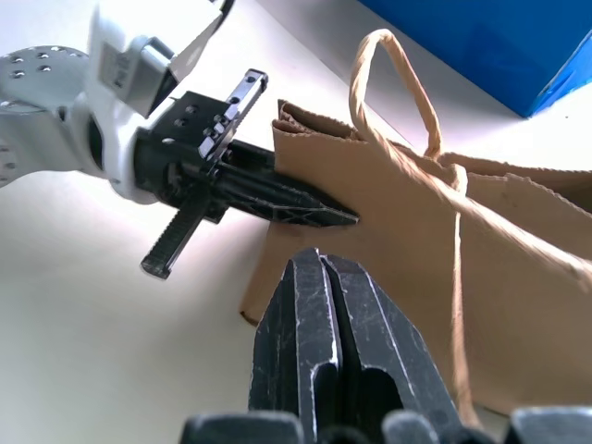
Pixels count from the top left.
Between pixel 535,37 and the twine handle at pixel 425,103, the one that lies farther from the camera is pixel 535,37.
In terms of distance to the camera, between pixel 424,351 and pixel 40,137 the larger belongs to pixel 40,137.
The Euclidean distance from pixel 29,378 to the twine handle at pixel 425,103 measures 24.2 cm.
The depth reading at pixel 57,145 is 17.7 cm.
